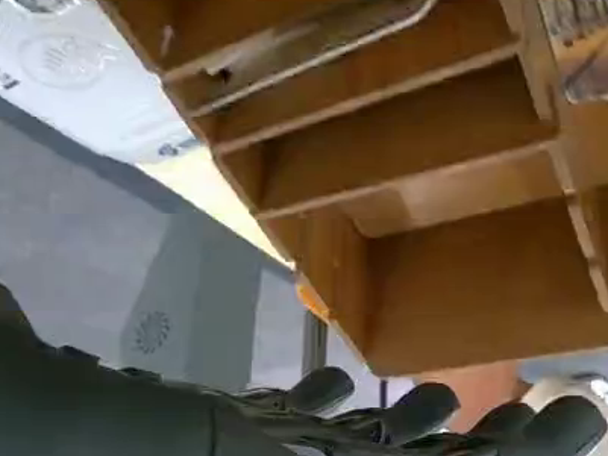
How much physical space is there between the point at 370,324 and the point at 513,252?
0.215 ft

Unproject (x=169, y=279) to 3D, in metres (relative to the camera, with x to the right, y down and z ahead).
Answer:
(-0.287, 0.114, 1.489)

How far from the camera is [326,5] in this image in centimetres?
17.5

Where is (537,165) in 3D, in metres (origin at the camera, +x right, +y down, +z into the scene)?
(0.088, -0.024, 0.240)

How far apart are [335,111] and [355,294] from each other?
98 millimetres

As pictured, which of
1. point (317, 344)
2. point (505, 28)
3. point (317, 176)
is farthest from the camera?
point (317, 344)

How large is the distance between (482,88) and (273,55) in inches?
2.51

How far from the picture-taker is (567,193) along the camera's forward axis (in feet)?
0.62

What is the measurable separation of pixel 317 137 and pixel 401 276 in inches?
3.01

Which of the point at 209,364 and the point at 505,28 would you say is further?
the point at 209,364

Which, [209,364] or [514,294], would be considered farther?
[209,364]

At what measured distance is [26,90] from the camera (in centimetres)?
30.0

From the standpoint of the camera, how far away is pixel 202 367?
54.54 inches

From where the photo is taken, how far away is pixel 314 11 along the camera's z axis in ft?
0.58

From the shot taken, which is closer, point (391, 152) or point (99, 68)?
point (391, 152)

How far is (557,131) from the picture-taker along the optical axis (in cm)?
17.5

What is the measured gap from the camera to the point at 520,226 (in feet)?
0.83

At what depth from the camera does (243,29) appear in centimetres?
18.9

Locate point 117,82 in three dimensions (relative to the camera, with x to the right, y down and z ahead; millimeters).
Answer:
(-76, -60, 292)

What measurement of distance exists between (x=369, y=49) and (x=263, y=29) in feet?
0.10

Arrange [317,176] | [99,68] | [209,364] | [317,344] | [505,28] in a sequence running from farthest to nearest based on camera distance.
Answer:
[317,344]
[209,364]
[99,68]
[317,176]
[505,28]

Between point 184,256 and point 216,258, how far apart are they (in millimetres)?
68

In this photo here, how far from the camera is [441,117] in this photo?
7.94 inches
